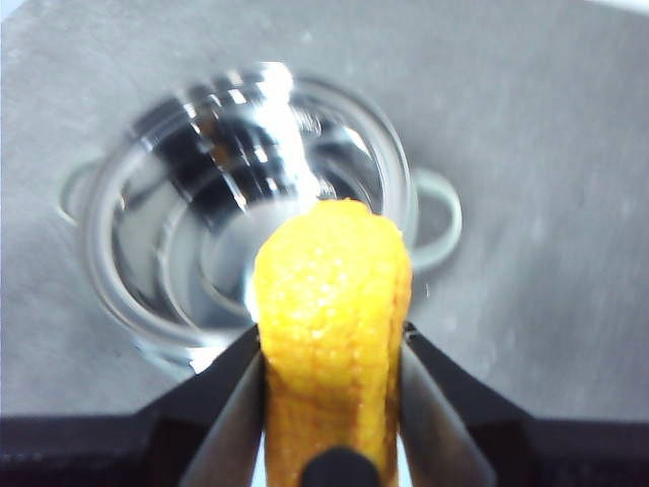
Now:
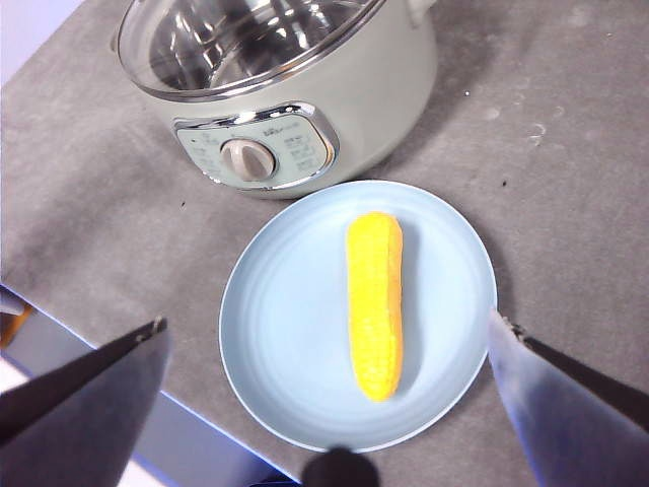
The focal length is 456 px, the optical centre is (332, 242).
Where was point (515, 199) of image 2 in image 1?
hidden
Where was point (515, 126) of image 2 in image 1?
[472, 339]
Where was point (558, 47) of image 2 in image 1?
[519, 254]
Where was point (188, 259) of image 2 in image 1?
hidden
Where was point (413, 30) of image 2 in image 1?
hidden
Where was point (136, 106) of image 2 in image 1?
[68, 198]
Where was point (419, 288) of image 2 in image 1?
out of view
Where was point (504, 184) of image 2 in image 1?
hidden
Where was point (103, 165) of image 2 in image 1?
[25, 275]
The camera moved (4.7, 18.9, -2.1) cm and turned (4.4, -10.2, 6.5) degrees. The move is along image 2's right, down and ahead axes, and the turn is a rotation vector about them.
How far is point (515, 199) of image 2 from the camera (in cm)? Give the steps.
Match in image 1: hidden, so can't triangulate
Depth ≈ 34.6 cm
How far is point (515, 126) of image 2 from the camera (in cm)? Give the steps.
Match in image 1: (472, 339)
Lens distortion: small
Without the rotation = (472, 339) rotated by (-4.4, 10.2, -6.5) degrees = (584, 362)
Disparity in y = 362 − 126 = 236 px
Pixels from centre = 362 − 242 = 120 px
Depth = (focal length × move down − pixels from centre × move ahead) / disparity = (456 × 18.9 − 120 × (-2.1)) / 236 = (8618.4 − (-252)) / 236 = 8870.4 / 236 = 37.6 cm
